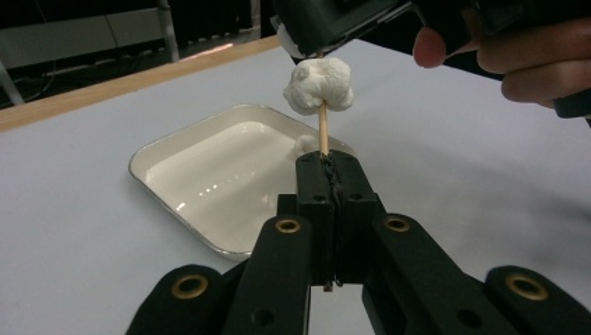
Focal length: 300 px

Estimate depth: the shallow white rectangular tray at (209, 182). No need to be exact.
25cm

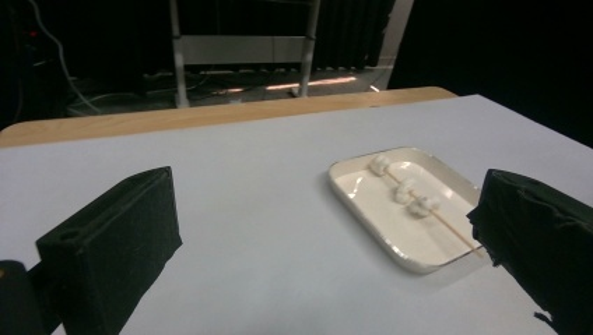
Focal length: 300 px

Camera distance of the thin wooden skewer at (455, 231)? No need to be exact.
29cm

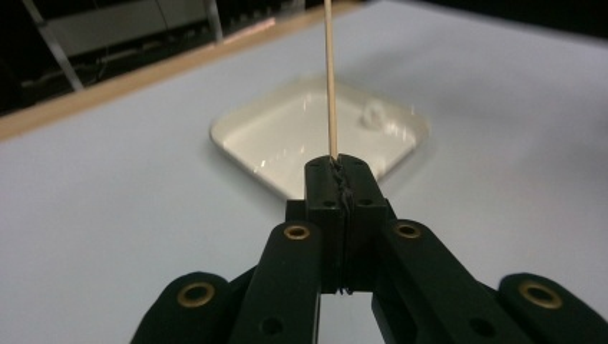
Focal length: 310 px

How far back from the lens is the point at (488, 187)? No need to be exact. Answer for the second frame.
8cm

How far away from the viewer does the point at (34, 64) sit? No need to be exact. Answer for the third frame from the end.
151cm

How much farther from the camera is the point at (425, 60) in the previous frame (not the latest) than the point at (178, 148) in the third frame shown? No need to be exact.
101cm

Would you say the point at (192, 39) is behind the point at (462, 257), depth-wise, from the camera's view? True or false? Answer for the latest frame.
true

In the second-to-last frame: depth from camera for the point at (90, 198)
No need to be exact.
27cm

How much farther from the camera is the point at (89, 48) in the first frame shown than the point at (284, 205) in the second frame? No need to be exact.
114cm

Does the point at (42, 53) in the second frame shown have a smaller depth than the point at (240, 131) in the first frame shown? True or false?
false

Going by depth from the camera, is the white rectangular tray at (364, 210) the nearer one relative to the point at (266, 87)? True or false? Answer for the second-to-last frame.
true

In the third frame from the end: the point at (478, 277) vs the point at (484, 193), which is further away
the point at (484, 193)

